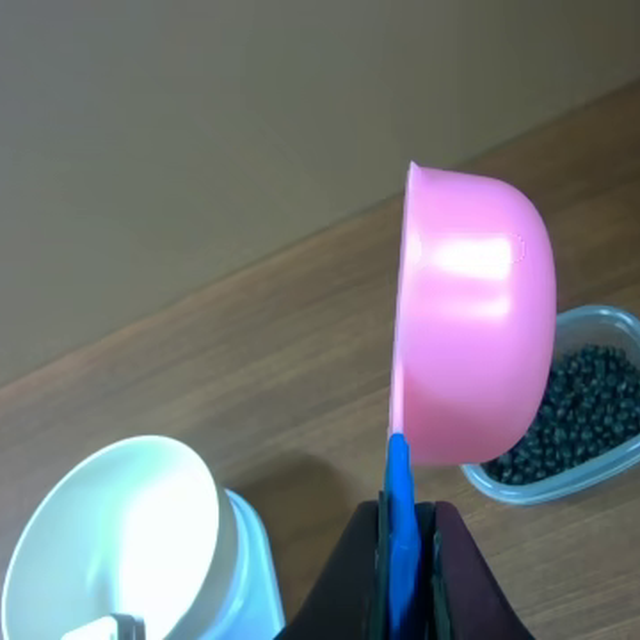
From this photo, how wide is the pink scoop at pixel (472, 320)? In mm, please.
31 mm, roughly.
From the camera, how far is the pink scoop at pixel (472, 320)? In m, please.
0.107 m from the camera.
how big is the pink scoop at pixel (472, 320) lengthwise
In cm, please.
Around 5.9 cm, longest side.
